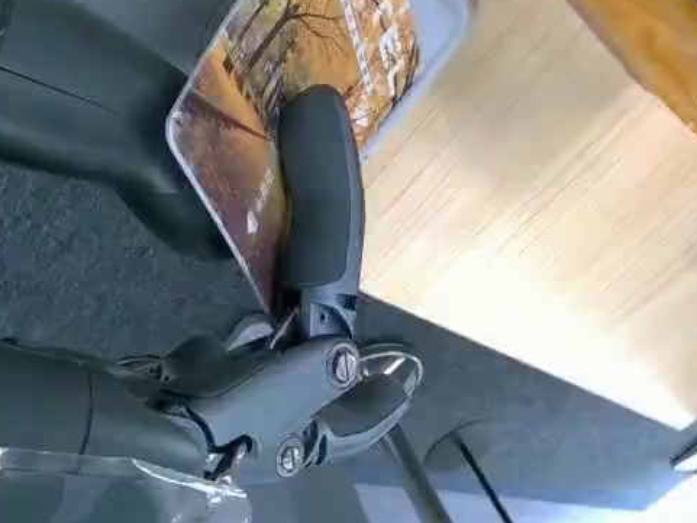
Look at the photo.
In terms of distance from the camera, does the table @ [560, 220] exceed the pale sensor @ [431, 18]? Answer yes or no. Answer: Yes
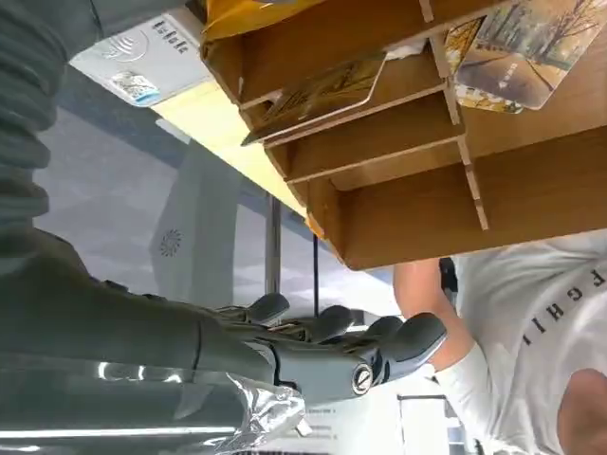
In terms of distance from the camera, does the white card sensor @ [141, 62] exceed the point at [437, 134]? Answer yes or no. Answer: Yes
